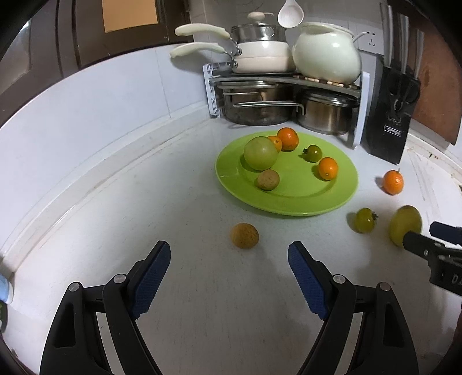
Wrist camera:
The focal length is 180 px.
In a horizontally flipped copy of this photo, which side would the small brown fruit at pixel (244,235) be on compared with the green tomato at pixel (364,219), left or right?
right
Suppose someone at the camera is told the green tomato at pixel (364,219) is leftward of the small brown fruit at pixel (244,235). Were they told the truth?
no
